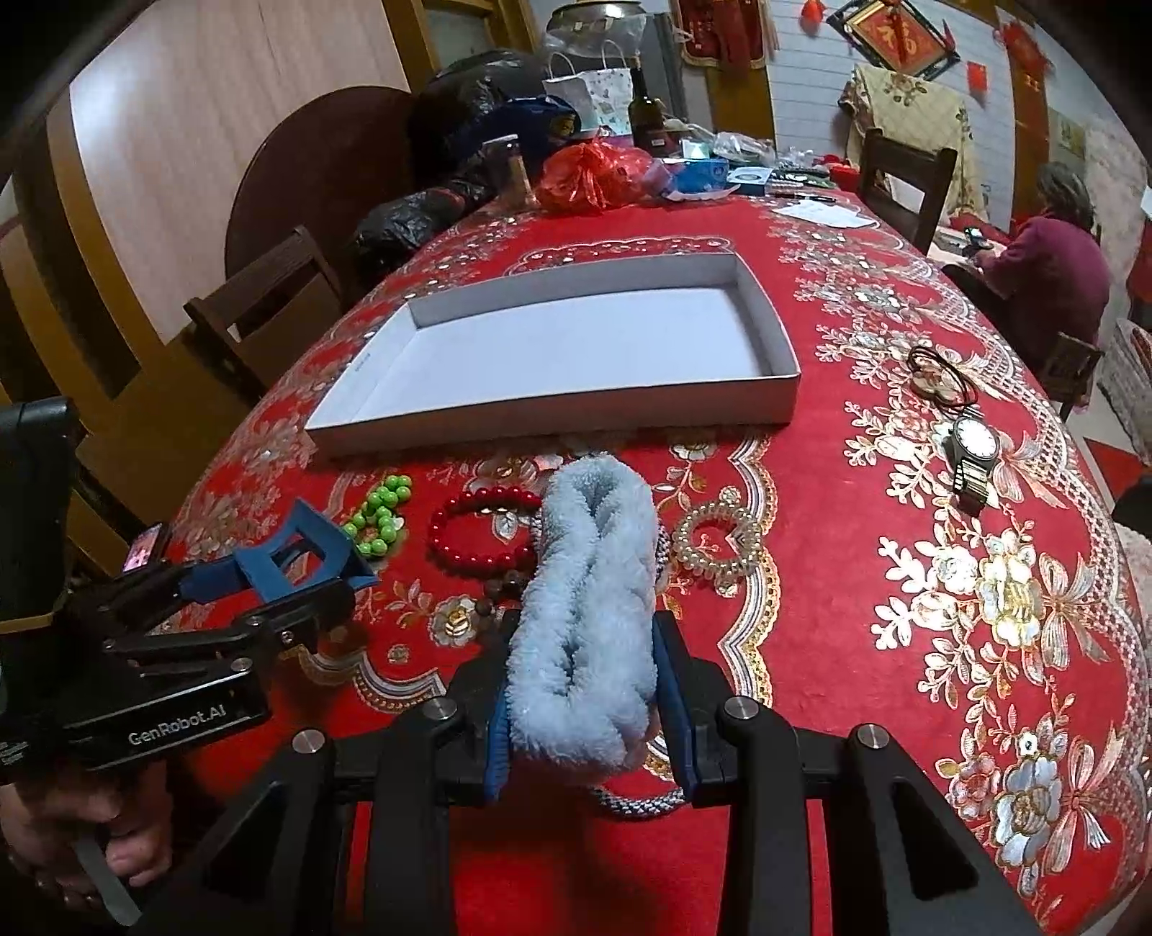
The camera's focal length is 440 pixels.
gripper aperture needed for the fluffy scrunchie @ <582, 671>?
3.1cm

In this picture, how far from the camera is the fluffy scrunchie @ <582, 671>?
9.0cm

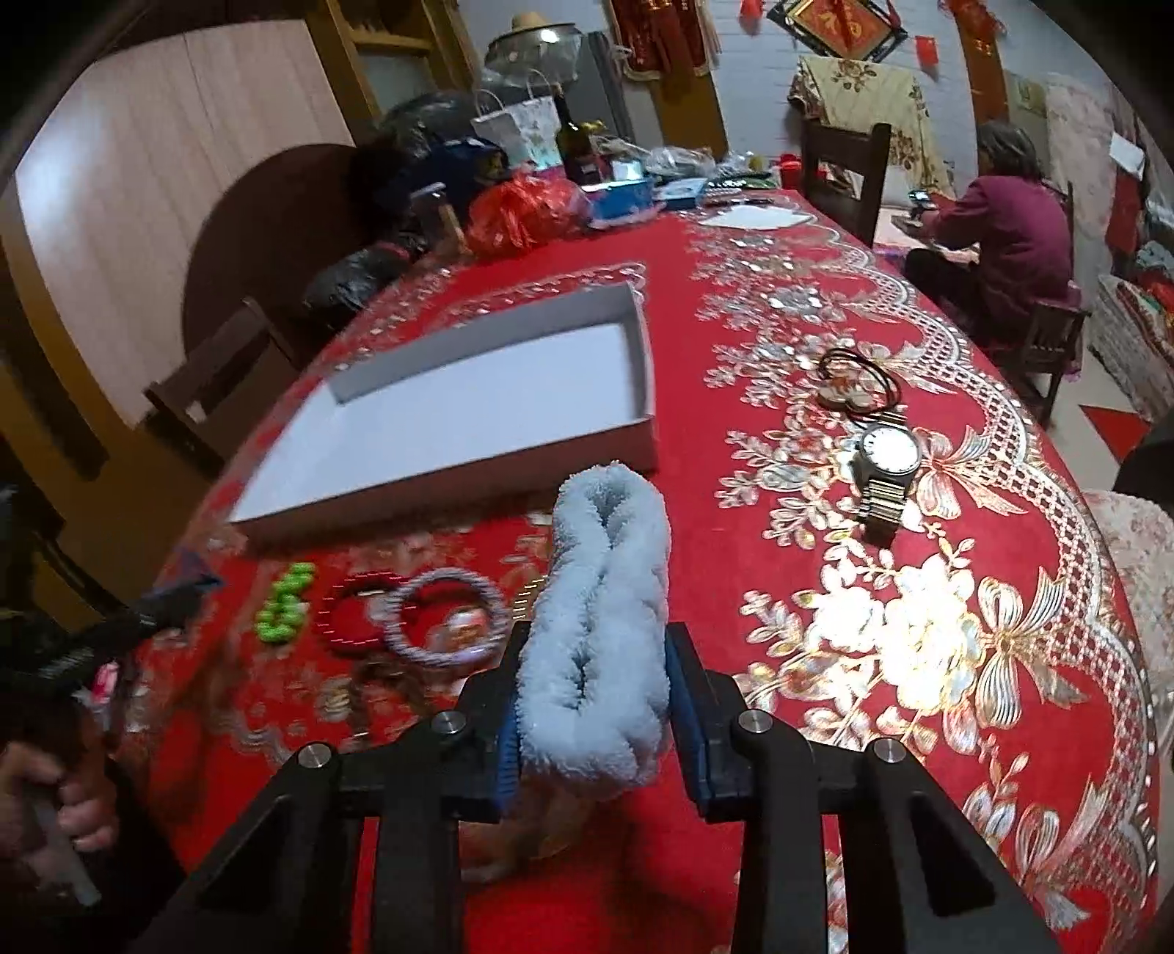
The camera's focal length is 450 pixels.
In this picture, how far from the camera is the watch @ <886, 461>?
18.6cm

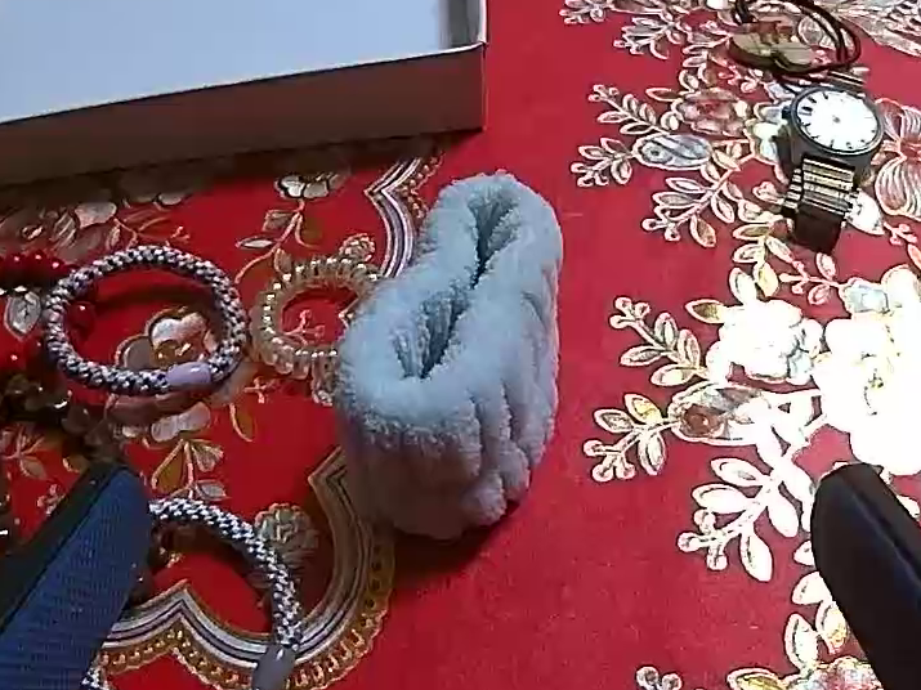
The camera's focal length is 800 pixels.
In this picture, how far from the camera is the fluffy scrunchie @ <443, 391>?
14.9cm

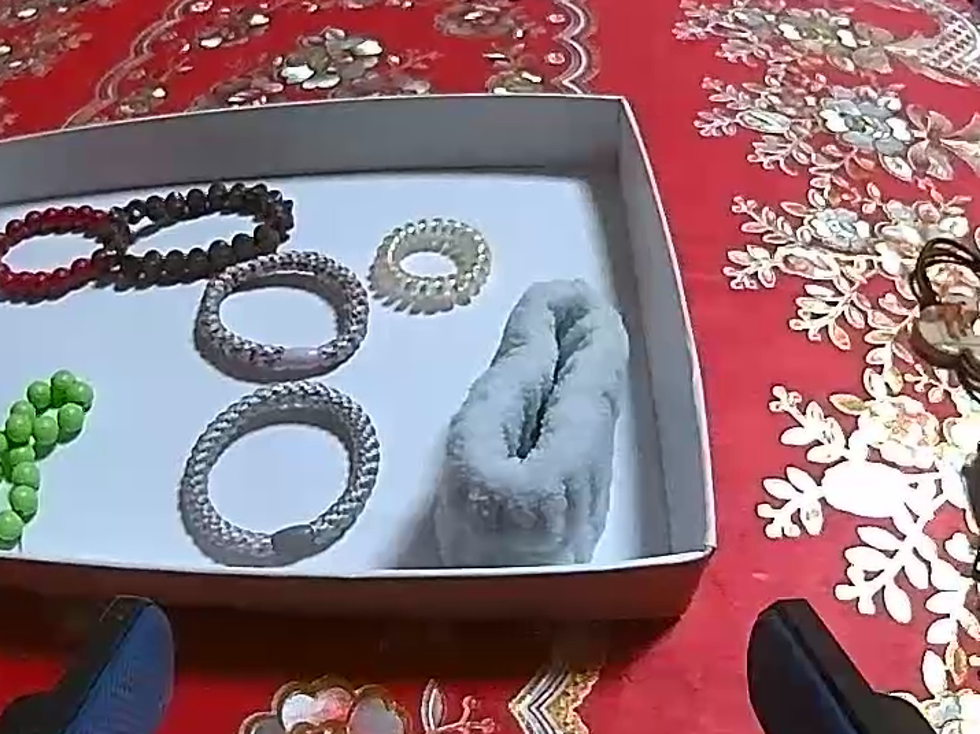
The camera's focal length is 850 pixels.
In this picture, how far from the camera is the white tray @ <550, 170>?
34.4cm

